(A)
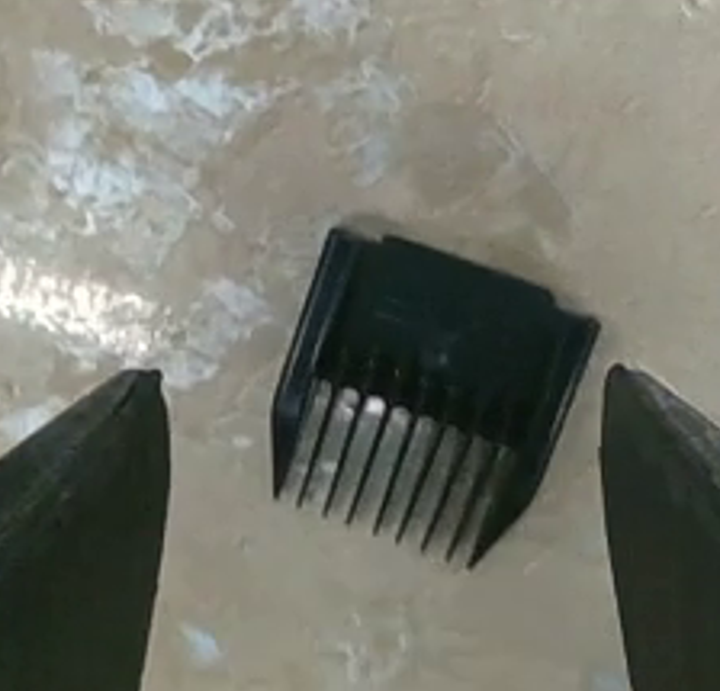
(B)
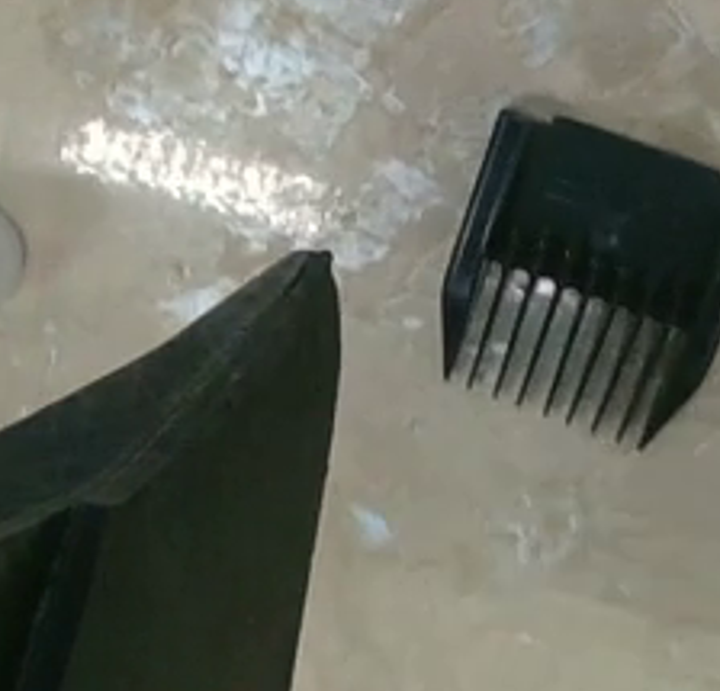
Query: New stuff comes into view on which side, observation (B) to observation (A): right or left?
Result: right
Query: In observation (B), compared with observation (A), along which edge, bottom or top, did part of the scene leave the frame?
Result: top
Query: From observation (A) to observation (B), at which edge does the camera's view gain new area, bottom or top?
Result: bottom
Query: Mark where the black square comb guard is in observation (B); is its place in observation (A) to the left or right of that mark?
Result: left
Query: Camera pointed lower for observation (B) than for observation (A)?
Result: yes
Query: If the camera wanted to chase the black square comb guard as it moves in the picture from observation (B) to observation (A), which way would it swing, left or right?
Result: left
